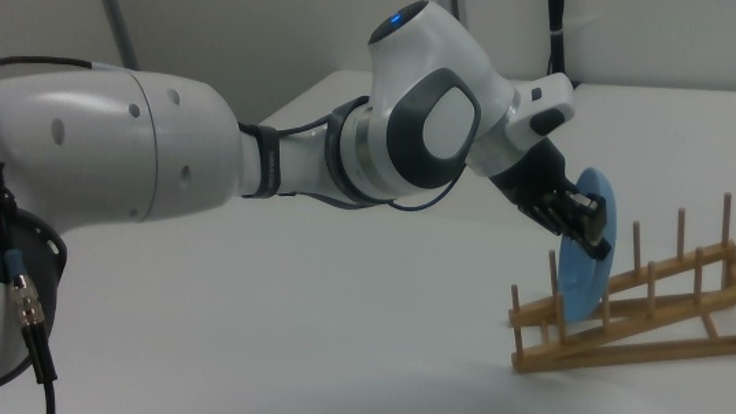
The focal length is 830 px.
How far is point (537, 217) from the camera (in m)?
0.945
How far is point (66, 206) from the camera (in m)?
0.551
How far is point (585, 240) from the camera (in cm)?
91.4
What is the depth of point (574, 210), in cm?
87.8
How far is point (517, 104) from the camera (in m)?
0.814
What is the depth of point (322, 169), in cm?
79.9
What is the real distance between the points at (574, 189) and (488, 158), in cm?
10.6
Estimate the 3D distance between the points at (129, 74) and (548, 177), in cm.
42.5
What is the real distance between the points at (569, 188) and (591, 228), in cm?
4.9
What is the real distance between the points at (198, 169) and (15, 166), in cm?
11.6
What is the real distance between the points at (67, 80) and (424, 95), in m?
0.295
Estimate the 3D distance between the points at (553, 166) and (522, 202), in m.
0.048
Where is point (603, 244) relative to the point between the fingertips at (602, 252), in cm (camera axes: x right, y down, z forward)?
-0.3, -0.9, -2.3
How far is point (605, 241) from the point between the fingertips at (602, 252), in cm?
2.5
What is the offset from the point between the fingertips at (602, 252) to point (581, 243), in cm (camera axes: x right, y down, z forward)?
-2.6, -1.1, -1.3
